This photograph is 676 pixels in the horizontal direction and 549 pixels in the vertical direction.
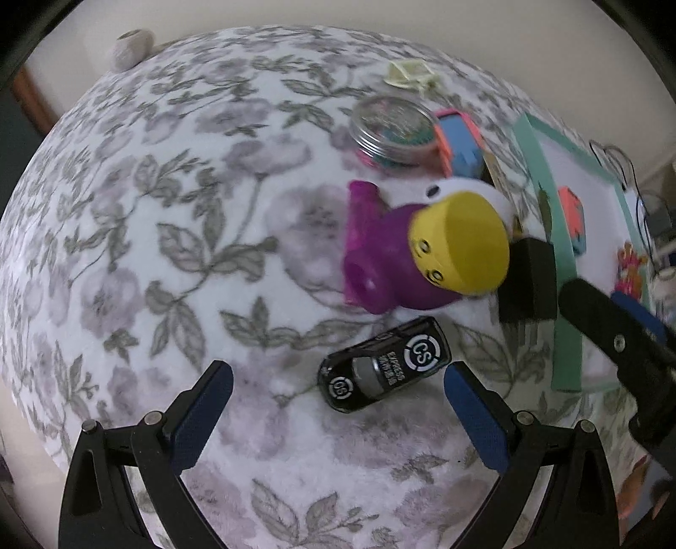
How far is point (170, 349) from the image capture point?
13.1 centimetres

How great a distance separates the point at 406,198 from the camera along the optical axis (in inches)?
6.53

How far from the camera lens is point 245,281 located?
0.145 m

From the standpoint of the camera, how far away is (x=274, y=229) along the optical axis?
0.505ft

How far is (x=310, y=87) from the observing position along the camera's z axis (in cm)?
19.5

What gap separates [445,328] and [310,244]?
0.095 m

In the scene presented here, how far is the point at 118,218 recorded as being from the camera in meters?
0.150

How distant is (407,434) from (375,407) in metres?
0.027

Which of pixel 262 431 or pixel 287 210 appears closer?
pixel 262 431

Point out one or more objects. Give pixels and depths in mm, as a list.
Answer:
- floral-patterned tablecloth (168, 254): 146 mm

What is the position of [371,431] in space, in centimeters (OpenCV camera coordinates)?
(1.9, 7.8, 12.8)

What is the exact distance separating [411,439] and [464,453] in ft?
0.135

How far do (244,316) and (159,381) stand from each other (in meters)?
0.072

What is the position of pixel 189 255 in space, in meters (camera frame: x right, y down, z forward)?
(-0.095, -0.023, 0.146)

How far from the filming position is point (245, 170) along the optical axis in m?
0.164

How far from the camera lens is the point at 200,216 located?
153mm

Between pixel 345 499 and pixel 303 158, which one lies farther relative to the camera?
pixel 303 158

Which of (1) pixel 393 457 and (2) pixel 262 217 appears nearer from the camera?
(1) pixel 393 457
